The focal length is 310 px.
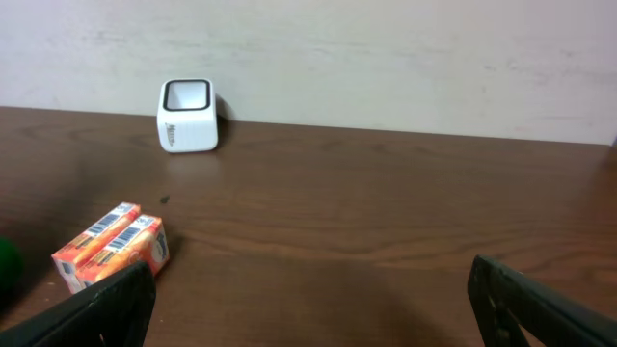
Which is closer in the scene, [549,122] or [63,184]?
[63,184]

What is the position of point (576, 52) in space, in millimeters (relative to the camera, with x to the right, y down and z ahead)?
(461, -204, 527)

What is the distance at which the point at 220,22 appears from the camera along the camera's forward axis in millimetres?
530

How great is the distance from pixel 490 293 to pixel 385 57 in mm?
525

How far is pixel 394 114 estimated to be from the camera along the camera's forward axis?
1.960 ft

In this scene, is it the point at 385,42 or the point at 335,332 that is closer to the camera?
the point at 335,332

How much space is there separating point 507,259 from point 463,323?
111mm

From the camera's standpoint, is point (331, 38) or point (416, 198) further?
point (331, 38)

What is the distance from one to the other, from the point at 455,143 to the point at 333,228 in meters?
0.35

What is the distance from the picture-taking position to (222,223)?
0.36m

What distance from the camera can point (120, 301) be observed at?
0.258 feet

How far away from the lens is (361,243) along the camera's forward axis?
341mm

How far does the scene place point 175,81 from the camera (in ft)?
1.71

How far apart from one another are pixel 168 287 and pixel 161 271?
0.072ft

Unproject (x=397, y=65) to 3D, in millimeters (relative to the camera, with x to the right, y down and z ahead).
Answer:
(162, -189, 550)

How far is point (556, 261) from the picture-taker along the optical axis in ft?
1.08

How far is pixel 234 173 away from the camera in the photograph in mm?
455
